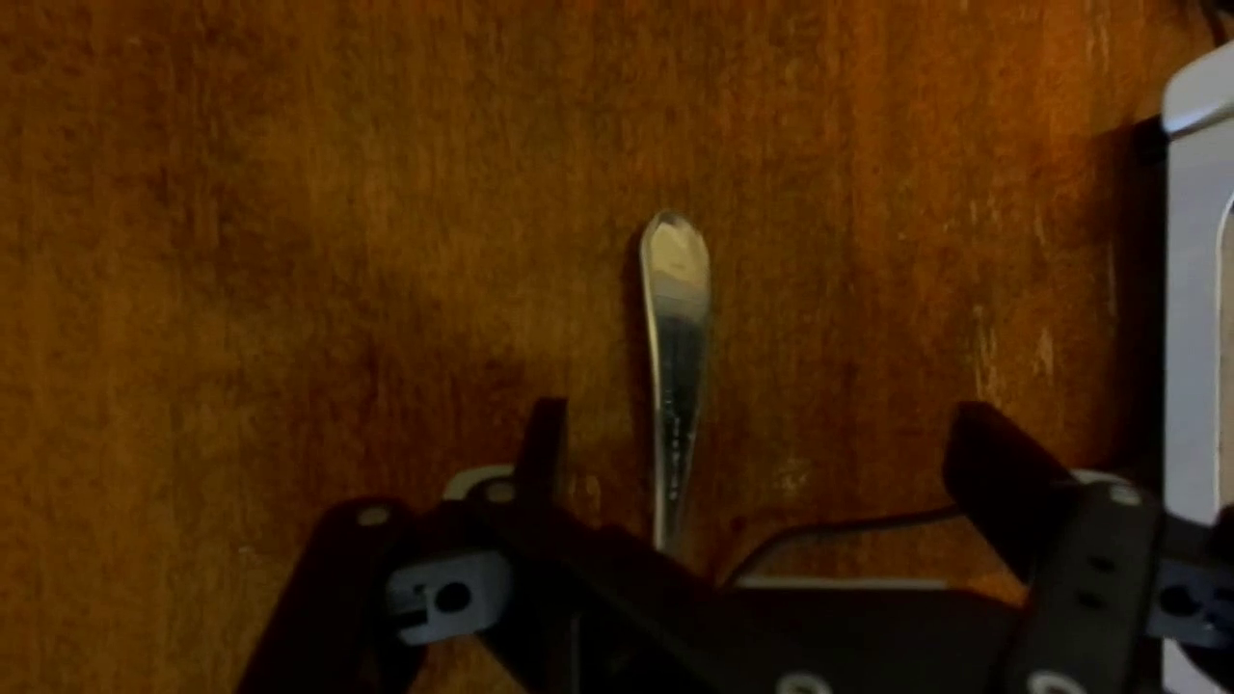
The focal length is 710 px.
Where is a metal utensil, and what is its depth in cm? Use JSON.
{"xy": [675, 261], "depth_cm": 18.8}
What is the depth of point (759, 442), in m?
0.202
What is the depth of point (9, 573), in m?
0.145
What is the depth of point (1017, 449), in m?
0.133
